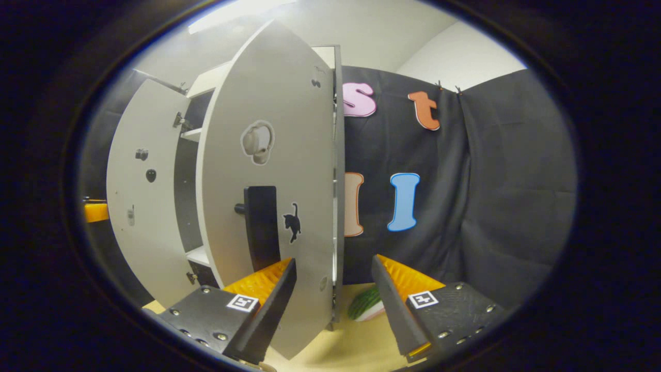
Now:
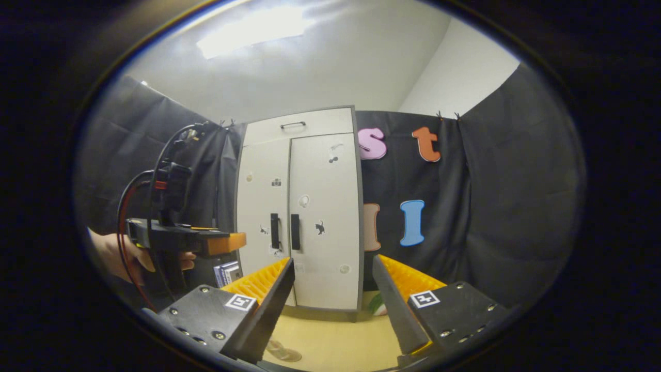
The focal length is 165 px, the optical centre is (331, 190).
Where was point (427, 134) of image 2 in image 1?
[426, 99]
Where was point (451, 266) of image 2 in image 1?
[442, 256]
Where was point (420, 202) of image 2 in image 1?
[415, 177]
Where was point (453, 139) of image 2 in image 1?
[453, 111]
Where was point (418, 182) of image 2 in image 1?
[412, 152]
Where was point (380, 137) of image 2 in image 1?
[368, 93]
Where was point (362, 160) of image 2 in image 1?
[345, 116]
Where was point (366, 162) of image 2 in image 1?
[349, 119]
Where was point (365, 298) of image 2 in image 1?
[345, 298]
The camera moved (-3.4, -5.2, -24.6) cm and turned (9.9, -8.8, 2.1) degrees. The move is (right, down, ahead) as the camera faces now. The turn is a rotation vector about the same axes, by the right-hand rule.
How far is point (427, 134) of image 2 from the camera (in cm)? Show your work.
Match in image 1: (426, 99)
Lens distortion: too large to triangulate
Depth ≈ 97.3 cm
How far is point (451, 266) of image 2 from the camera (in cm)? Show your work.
Match in image 1: (442, 256)
Lens distortion: too large to triangulate
Depth ≈ 81.7 cm
